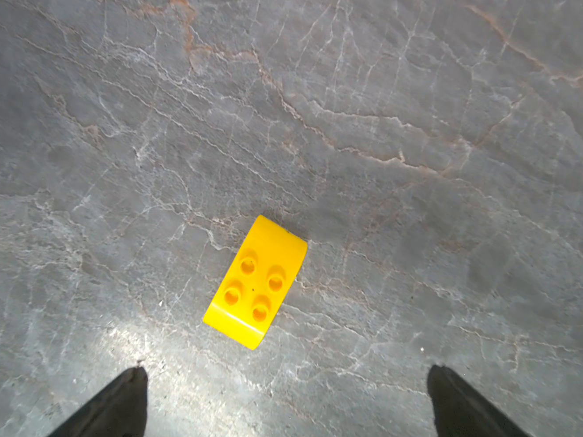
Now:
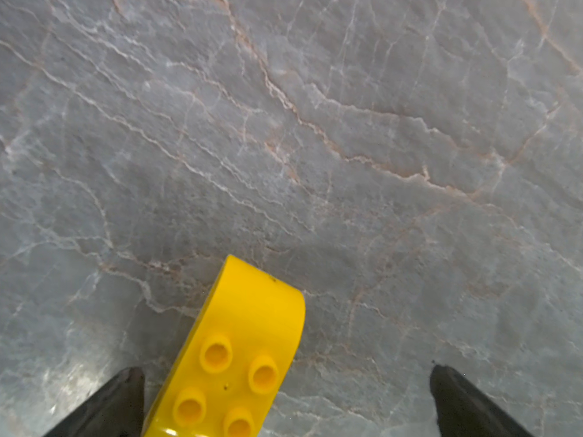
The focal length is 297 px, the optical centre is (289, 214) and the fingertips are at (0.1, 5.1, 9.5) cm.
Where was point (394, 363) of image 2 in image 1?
[379, 296]
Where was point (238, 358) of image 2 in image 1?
[259, 271]
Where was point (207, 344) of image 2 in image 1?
[242, 261]
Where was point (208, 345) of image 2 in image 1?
[242, 262]
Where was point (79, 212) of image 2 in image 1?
[173, 189]
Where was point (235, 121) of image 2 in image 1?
[263, 129]
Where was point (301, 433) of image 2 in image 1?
[310, 338]
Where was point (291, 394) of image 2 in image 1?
[302, 309]
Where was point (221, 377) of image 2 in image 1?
[250, 282]
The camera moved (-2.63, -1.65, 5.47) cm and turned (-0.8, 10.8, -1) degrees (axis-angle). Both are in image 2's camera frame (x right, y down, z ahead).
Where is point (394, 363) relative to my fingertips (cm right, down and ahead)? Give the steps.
Match in image 1: (379, 296)
Lens distortion: small
With the camera's turn undone = (379, 296) rotated by (0.8, -10.8, 1) degrees = (319, 290)
Parallax in x = 319 − 394 = -75 px
Pixels from centre = 319 − 289 = 30 px
Depth = (focal length × move right − pixels from centre × move ahead) / parallax = (297 × (-2.63) − 30 × 5.47) / (-75) = (-781.11 − 164.1) / (-75) = -945.21 / (-75) = 12.6 cm
Right of the camera ≈ 4.5 cm
Down from the camera ≈ 5.9 cm
Offset = (right, down, depth) − fingertips = (4.5, 5.9, 12.6) − (0.1, 5.1, 9.5) = (4.4, 0.8, 3.1) cm
Is that point where the fingertips would close? no
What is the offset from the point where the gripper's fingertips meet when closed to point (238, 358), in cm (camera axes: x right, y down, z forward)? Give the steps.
Match in image 1: (259, 271)
Lens distortion: small
With the camera's turn undone = (259, 271) rotated by (0.8, -10.8, 1) degrees = (200, 268)
Parallax in y = 268 − 358 = -90 px
Pixels from centre = 268 − 214 = 54 px
Depth = (focal length × move down − pixels from centre × move ahead) / parallax = (297 × (-1.65) − 54 × 5.47) / (-90) = (-490.05 − 295.38) / (-90) = -785.43 / (-90) = 8.7 cm
Right of the camera ≈ -1.5 cm
Down from the camera ≈ 3.9 cm
Offset = (right, down, depth) − fingertips = (-1.5, 3.9, 8.7) − (0.1, 5.1, 9.5) = (-1.6, -1.2, -0.8) cm
Is that point where the fingertips would close? maybe
